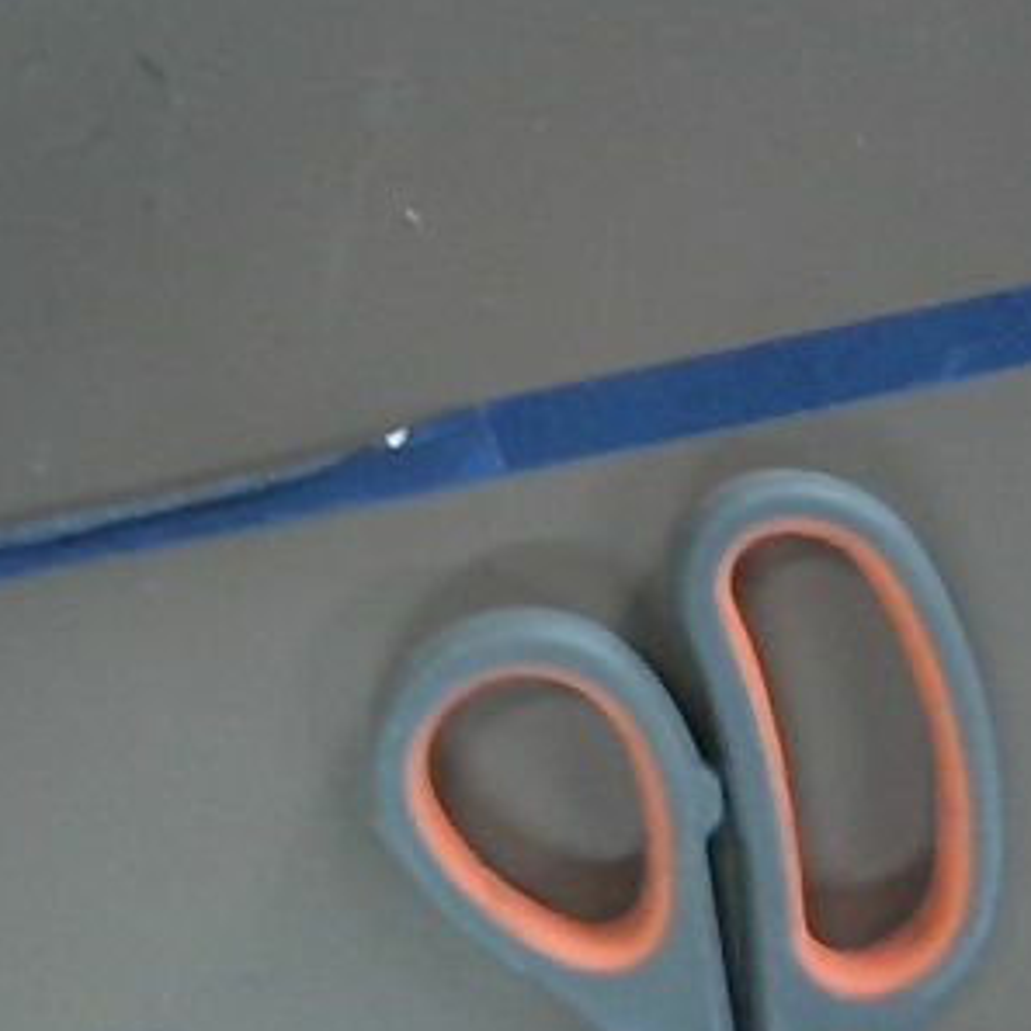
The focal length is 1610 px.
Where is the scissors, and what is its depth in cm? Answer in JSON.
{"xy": [751, 1029], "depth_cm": 21.8}
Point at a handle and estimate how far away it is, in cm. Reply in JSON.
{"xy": [838, 1011], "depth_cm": 21.5}
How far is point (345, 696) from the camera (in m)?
0.210
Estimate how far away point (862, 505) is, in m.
0.206
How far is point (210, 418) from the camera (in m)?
0.203
